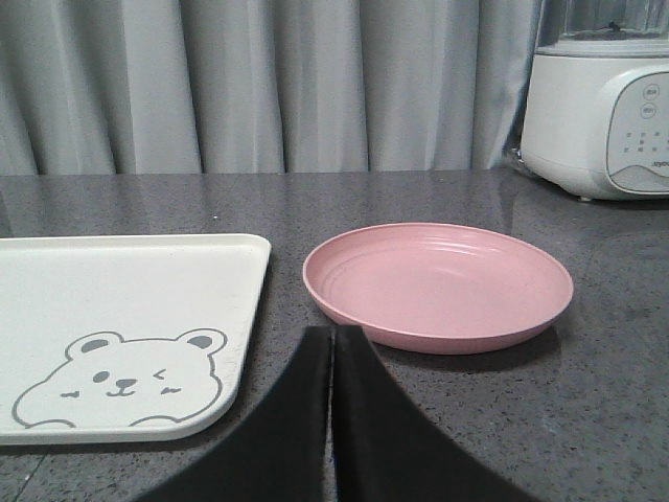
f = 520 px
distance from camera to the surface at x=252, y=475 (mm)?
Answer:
63
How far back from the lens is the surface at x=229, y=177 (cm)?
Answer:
77.7
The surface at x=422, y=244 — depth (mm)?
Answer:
484
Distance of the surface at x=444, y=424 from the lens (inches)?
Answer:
11.2
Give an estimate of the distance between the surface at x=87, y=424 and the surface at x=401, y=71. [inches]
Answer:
24.8
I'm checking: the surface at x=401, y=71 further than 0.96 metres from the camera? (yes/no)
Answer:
No
